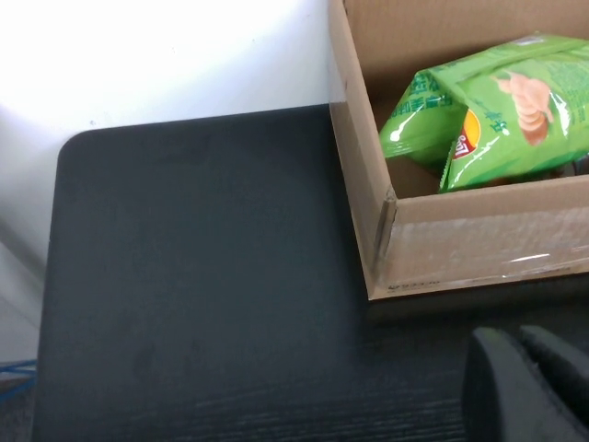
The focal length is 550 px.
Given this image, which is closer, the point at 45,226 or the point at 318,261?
the point at 318,261

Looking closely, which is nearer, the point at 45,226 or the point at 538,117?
the point at 538,117

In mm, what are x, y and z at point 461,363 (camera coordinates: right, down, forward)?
(129, 102, 422)

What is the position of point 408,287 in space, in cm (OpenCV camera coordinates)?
(9.1, 4.6, 43.3)

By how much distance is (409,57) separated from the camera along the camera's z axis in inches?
19.84

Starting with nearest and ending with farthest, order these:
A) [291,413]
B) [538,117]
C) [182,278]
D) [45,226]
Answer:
[538,117] → [291,413] → [182,278] → [45,226]

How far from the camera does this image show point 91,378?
16.83 inches

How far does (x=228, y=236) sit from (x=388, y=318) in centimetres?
15.6

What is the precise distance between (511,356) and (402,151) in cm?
31.8

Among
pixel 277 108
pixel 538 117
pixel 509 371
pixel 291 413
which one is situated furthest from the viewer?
pixel 277 108

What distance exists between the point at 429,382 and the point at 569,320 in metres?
0.124

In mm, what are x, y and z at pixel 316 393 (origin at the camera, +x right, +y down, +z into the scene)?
(19, 122, 414)

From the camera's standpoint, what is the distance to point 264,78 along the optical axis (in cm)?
53.1

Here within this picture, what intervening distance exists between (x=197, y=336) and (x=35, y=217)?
1.104 ft

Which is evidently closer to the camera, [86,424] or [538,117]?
[538,117]

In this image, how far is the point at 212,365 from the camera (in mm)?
429

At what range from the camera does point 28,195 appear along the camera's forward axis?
24.80 inches

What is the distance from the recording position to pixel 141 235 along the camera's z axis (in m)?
0.496

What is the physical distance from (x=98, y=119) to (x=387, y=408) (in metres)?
0.380

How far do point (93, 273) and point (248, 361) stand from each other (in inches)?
6.24

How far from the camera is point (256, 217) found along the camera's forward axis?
1.647ft

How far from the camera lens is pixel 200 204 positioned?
20.16 inches

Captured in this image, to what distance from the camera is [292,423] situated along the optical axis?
1.322ft
